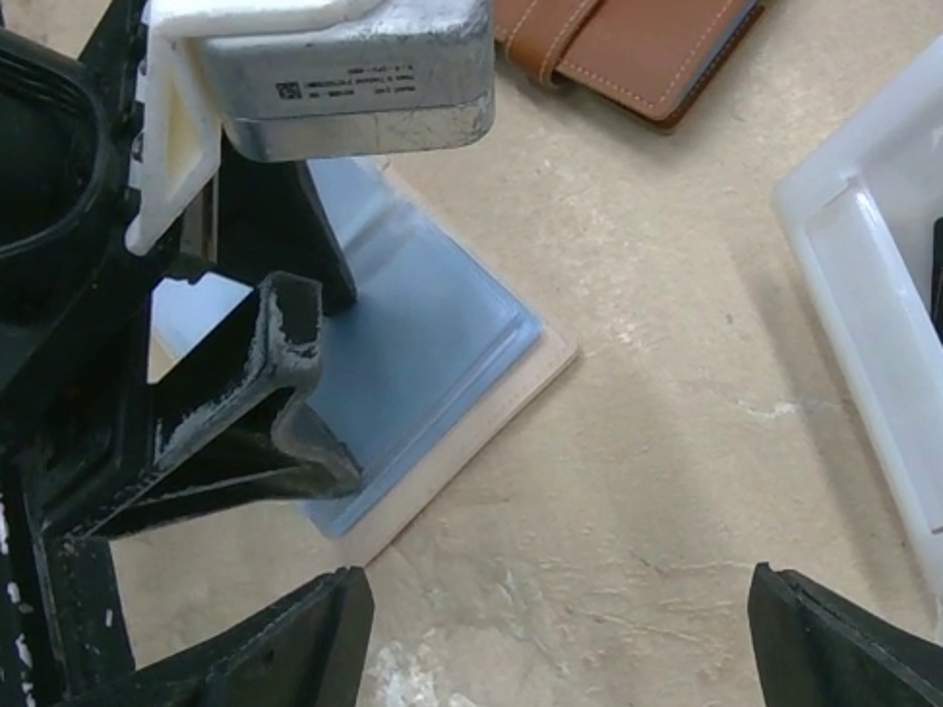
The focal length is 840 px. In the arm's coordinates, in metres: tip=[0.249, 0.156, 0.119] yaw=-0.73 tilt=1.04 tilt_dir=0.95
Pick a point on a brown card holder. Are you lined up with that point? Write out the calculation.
Brown card holder: pixel (626, 4)
Going straight down, the gripper lands at: (630, 569)
Gap right in the image ≈ 0.003 m
Gap up in the image ≈ 0.183 m
Image right, in the arm's axes = (cos(yaw), sin(yaw)) = (cos(-0.73), sin(-0.73)) = (0.745, -0.667)
Image up, in the arm's axes = (-sin(yaw), cos(yaw)) = (0.667, 0.745)
Move = gap right × image right + gap up × image up = 0.003 × (0.745, -0.667) + 0.183 × (0.667, 0.745) = (0.124, 0.134) m
New position = tip + move = (0.249, 0.156) + (0.124, 0.134) = (0.373, 0.290) m
Length of the move = √(0.124² + 0.134²) = 0.183 m
Lined up (within 0.02 m)? 0.183 ≥ 0.02, so no
